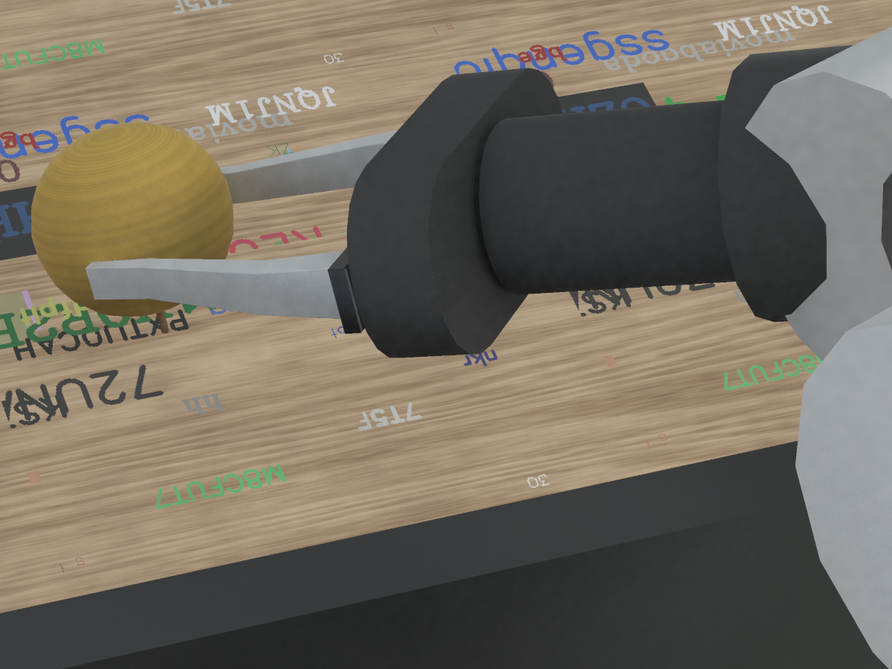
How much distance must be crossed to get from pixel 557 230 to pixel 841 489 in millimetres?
261

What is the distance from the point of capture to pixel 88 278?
37.45 inches

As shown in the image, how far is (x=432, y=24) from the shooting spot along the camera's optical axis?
2.206 metres

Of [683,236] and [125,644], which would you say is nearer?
[125,644]

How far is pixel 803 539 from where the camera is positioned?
853 millimetres

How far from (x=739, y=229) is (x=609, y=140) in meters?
0.053

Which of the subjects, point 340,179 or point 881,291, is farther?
point 340,179

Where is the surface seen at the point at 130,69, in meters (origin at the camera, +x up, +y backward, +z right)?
(0.180, -2.134, -0.215)

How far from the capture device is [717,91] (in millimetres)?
2203

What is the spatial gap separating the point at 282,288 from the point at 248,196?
9.8 cm

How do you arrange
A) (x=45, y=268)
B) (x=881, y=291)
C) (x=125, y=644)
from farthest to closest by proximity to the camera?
(x=45, y=268) > (x=881, y=291) > (x=125, y=644)

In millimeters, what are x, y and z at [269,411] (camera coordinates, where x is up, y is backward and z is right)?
(-48, -1954, -110)

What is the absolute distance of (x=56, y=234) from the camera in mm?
951

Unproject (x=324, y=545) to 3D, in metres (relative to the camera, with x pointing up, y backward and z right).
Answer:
(-0.054, -0.806, -0.031)

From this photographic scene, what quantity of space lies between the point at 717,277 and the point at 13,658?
239 mm

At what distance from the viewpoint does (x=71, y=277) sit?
0.954m

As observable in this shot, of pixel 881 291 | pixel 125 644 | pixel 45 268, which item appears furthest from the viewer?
pixel 45 268

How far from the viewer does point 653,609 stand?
852 millimetres

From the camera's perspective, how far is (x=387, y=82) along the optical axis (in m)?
2.161

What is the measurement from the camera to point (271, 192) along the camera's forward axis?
992 mm

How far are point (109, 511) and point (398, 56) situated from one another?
453 millimetres

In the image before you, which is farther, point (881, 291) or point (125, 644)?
point (881, 291)

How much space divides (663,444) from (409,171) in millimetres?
1111
